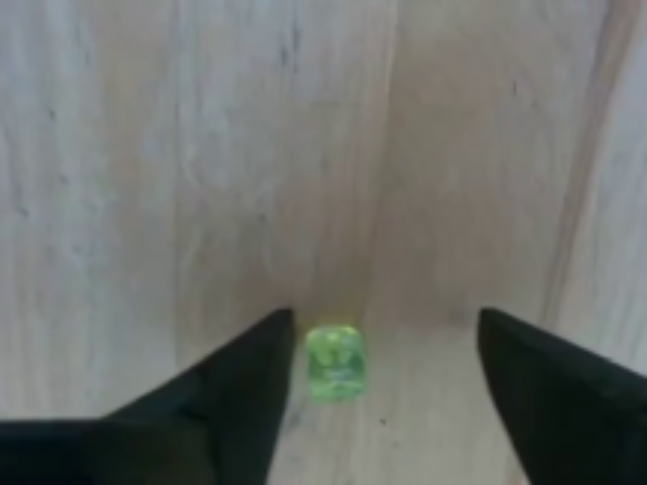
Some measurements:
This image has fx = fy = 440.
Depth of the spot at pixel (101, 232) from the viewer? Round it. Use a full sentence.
The distance from the camera to the spot at pixel (101, 232) is 10cm.

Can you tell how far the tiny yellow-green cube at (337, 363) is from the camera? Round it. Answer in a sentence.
The camera's distance to the tiny yellow-green cube at (337, 363) comes out to 11cm.

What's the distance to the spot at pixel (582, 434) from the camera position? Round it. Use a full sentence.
The camera sees the spot at pixel (582, 434) at a depth of 6cm.

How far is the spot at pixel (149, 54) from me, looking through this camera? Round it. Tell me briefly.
The depth at the spot at pixel (149, 54) is 9cm.

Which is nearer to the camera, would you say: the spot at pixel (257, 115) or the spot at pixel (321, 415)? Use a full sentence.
Of the spot at pixel (257, 115) and the spot at pixel (321, 415), nearest the camera position is the spot at pixel (257, 115).

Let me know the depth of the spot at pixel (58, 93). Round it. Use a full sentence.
From the look of it, the spot at pixel (58, 93) is 9cm from the camera.

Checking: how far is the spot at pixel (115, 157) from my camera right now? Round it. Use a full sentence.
The range from the camera to the spot at pixel (115, 157) is 10cm.

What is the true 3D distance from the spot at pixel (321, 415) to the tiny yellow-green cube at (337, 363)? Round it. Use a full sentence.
The actual distance between the spot at pixel (321, 415) and the tiny yellow-green cube at (337, 363) is close to 2cm.

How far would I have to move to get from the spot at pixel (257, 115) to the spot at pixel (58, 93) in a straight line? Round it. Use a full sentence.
A straight line from the spot at pixel (257, 115) to the spot at pixel (58, 93) would be 4cm long.

